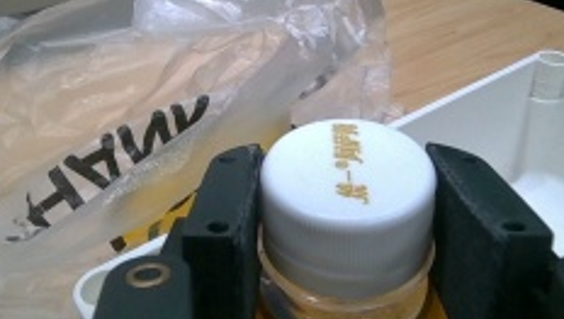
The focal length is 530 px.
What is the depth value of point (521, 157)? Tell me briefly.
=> 326 mm, roughly.
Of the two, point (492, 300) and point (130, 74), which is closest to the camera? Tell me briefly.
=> Point (492, 300), I think.
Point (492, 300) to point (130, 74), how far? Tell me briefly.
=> Looks like 322 mm.
